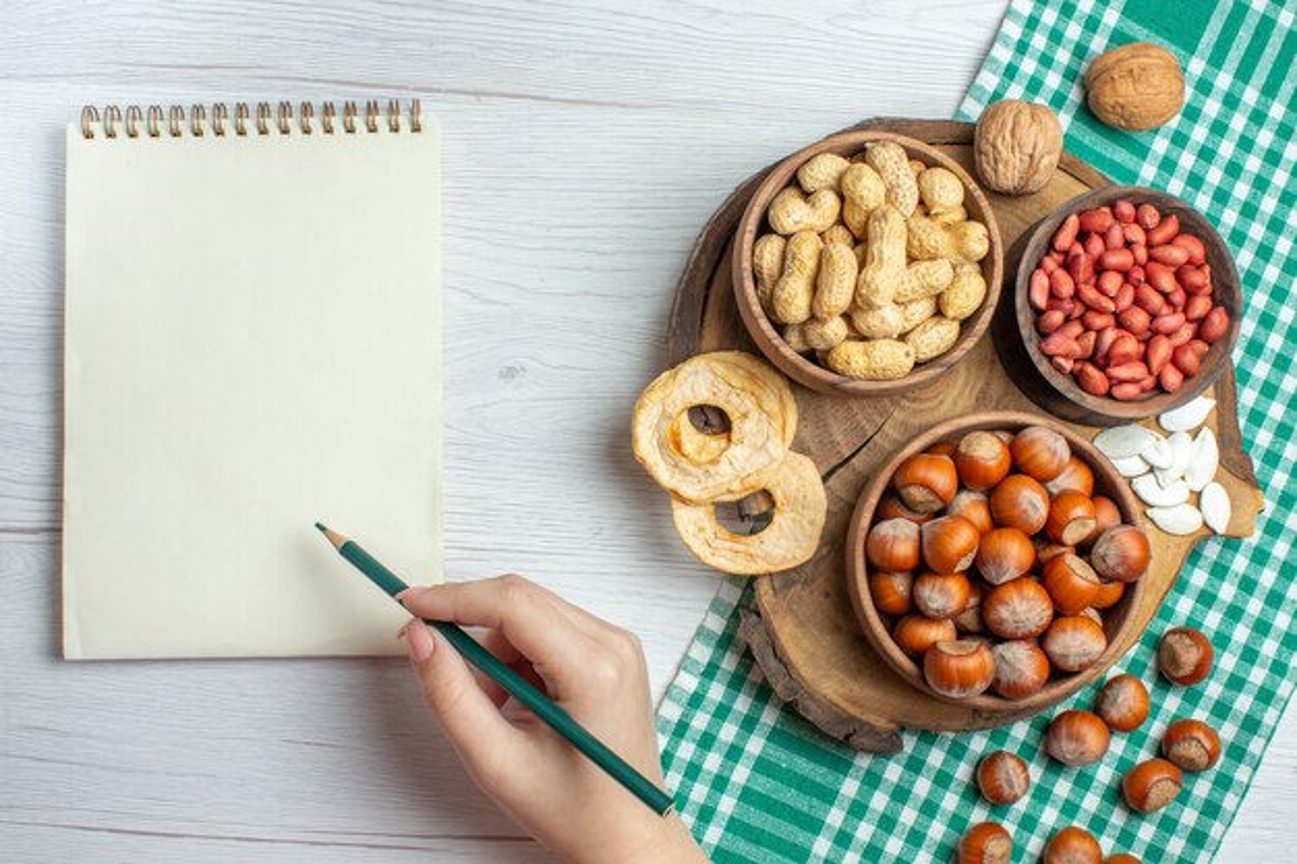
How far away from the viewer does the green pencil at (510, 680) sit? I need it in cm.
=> 79.1
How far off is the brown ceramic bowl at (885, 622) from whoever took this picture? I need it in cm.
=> 84.8
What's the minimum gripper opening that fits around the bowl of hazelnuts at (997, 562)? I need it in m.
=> 0.113
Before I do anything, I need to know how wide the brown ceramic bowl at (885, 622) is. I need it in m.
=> 0.112
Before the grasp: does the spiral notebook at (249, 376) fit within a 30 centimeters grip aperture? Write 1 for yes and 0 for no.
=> 1
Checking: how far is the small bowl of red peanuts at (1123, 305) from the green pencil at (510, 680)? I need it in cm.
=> 27.7
